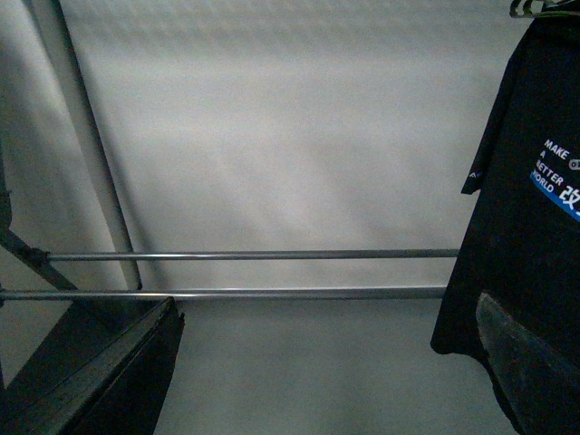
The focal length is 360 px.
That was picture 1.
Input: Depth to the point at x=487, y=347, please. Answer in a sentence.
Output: Along the camera's viewing axis, the point at x=487, y=347 is 93 mm out.
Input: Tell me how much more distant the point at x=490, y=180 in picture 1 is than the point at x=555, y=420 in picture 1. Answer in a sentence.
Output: Along the optical axis, the point at x=490, y=180 in picture 1 is offset behind the point at x=555, y=420 in picture 1 by 612 mm.
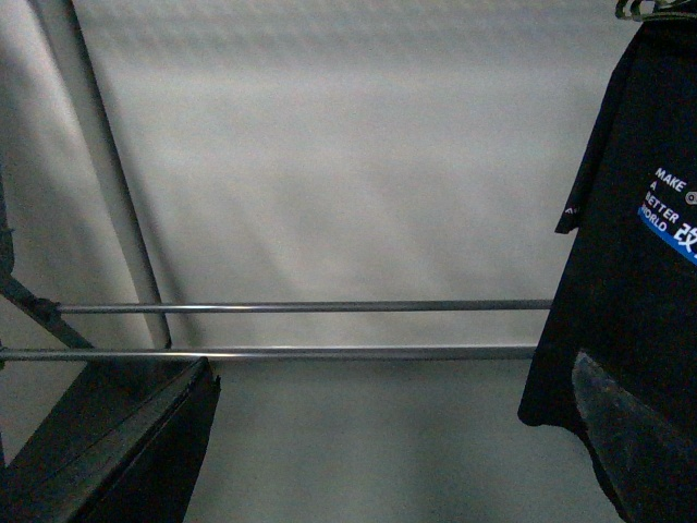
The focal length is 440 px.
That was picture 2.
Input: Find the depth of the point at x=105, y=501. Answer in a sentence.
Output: The distance from the camera to the point at x=105, y=501 is 62 mm.
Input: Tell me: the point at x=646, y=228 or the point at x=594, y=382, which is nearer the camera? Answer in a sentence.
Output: Comparing how far the point at x=646, y=228 and the point at x=594, y=382 are from the camera, the nearer is the point at x=594, y=382.
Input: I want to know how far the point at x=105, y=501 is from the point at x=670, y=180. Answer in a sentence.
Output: The Euclidean distance from the point at x=105, y=501 to the point at x=670, y=180 measures 702 mm.
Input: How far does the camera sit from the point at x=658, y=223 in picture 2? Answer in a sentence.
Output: Measured from the camera, the point at x=658, y=223 in picture 2 is 599 mm away.
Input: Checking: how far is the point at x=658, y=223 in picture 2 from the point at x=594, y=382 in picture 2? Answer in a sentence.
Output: Between the point at x=658, y=223 in picture 2 and the point at x=594, y=382 in picture 2, the distance is 641 mm.
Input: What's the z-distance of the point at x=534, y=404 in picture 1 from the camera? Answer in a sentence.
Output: Looking through the camera, the point at x=534, y=404 in picture 1 is about 78 mm away.
